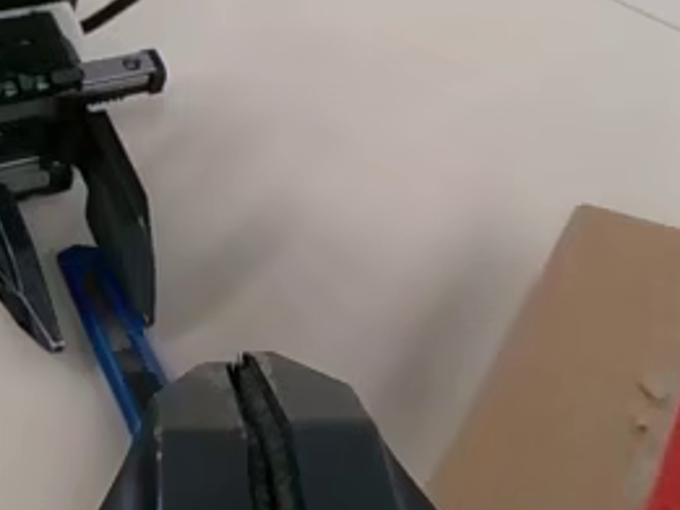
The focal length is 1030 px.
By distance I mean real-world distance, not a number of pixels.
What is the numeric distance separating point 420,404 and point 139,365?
0.263 feet

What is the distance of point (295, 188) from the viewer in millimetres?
372

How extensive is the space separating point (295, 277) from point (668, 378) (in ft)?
0.455

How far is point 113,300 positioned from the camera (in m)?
0.310

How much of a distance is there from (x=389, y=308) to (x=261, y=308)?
0.129ft

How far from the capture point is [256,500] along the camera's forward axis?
6.9cm

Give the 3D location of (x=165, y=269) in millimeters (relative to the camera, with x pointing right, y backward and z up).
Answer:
(-57, -333, -4)

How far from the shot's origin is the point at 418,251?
1.144 ft

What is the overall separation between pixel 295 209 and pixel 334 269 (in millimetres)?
34

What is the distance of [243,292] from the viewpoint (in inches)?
12.84

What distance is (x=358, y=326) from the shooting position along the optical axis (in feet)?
1.041

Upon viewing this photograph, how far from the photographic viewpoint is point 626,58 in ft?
1.518

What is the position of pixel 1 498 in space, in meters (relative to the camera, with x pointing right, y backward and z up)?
(-0.090, -0.263, -0.065)

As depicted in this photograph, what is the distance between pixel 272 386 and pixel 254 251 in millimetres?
262

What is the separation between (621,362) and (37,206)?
0.209 meters

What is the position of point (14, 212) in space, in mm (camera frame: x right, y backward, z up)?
(-98, -303, 13)

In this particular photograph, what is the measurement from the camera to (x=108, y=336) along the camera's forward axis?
0.984 ft

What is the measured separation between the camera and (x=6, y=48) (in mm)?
295
